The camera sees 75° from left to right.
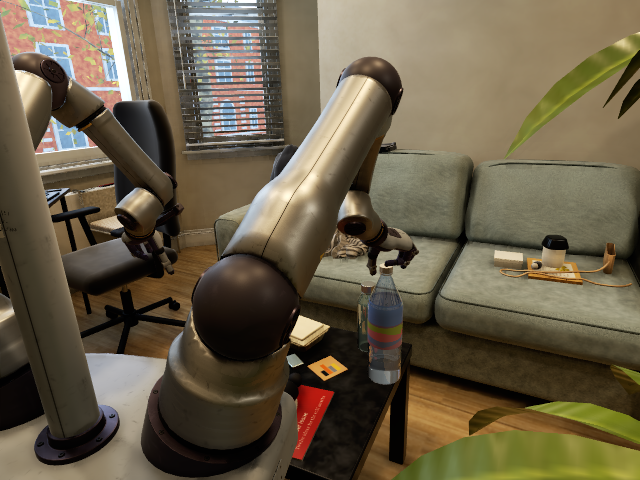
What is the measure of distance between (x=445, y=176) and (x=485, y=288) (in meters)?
0.722

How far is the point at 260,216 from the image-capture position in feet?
1.444

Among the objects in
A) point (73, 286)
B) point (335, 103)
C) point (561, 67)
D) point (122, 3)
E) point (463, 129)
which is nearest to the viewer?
point (335, 103)

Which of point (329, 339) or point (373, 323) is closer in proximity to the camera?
point (373, 323)

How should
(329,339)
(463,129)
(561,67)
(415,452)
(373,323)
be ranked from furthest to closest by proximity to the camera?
(463,129)
(561,67)
(415,452)
(329,339)
(373,323)

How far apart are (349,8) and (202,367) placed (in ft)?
8.564

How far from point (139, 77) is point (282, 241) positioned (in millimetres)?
3143

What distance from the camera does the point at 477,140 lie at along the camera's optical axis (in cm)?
237.4

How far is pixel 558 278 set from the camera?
1.642 meters

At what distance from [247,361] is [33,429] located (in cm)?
31.3

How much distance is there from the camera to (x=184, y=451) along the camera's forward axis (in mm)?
433

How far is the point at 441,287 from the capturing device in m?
1.692

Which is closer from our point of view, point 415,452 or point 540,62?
point 415,452

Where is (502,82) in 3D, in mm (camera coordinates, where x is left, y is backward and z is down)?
(-981, -2228, -846)

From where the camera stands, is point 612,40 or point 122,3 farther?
point 122,3

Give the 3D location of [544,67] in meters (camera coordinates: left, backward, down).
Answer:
(-1.146, -2.116, -0.880)

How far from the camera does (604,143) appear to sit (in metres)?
2.085

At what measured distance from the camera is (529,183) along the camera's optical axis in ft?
6.542

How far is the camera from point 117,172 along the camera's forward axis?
2.224 meters

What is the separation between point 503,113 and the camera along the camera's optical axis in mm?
2269

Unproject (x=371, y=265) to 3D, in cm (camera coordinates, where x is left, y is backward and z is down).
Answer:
(-12.5, -100.4, 6.2)

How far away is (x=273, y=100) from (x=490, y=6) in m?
1.764

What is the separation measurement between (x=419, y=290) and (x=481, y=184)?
0.777m
